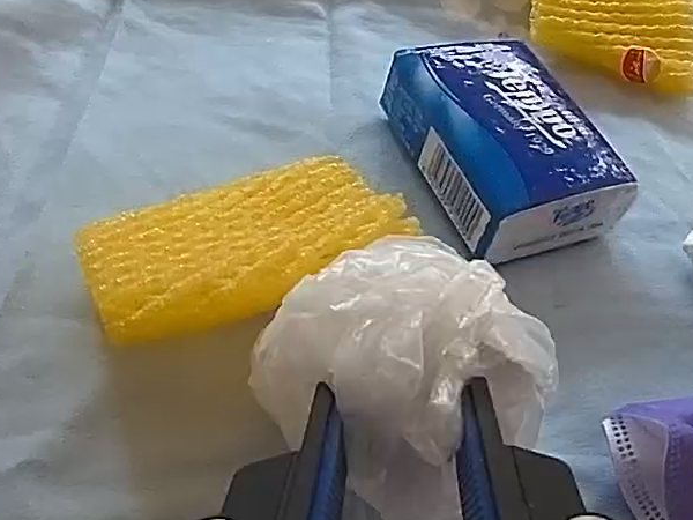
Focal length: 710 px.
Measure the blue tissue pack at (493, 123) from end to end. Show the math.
Physical size: about 7.6 cm
Edge pixels: (444, 44), (569, 244)
Apparent size = sqrt((569 - 444)^2 + (244 - 44)^2) = 236 px
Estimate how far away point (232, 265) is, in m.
0.165
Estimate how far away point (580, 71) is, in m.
0.287
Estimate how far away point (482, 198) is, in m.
0.196
